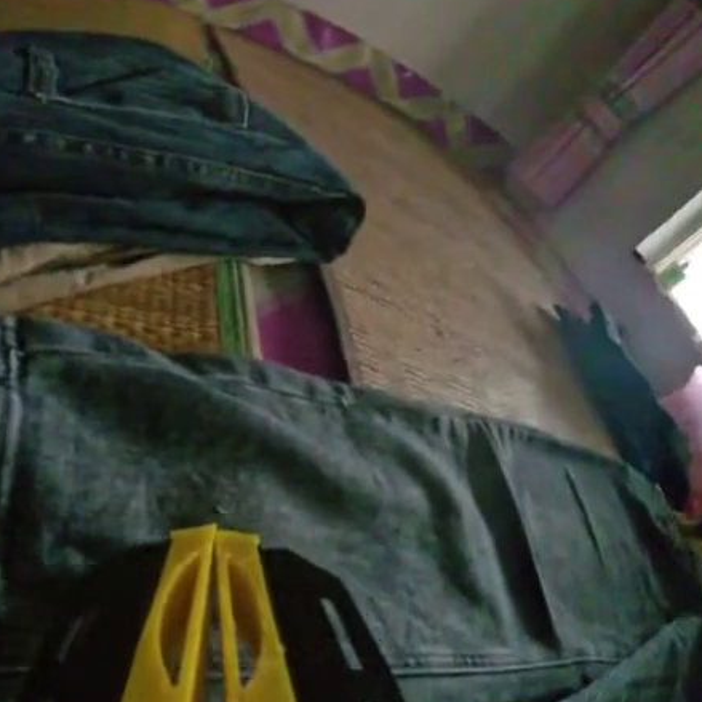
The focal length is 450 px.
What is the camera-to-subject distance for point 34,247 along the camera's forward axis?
0.222 metres

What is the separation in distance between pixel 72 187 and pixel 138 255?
6.6 cm

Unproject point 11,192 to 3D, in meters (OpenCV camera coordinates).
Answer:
(-0.174, -0.105, 0.208)

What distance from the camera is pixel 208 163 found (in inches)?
12.17

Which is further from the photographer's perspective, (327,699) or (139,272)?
(139,272)

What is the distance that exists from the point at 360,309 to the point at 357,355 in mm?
79

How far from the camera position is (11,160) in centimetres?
20.4

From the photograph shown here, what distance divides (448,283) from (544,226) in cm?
174.9

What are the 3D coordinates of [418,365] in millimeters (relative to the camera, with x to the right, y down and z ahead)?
(72, 13, 506)

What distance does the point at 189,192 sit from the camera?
30.2cm

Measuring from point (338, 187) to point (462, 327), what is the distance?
1.088 feet

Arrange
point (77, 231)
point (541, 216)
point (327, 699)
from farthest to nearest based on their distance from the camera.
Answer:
point (541, 216)
point (77, 231)
point (327, 699)

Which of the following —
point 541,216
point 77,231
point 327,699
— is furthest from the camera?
point 541,216

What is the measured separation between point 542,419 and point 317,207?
1.560 feet

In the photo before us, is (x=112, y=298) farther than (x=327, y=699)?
Yes

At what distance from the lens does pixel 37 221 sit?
0.222 meters

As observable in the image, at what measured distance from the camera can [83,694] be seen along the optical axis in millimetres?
50

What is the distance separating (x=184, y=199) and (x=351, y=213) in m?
0.162

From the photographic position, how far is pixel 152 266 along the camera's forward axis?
299mm

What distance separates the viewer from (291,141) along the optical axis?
1.361 ft

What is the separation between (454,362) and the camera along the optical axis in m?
0.580

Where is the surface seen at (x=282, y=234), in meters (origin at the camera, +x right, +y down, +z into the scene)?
(-0.053, -0.099, 0.386)
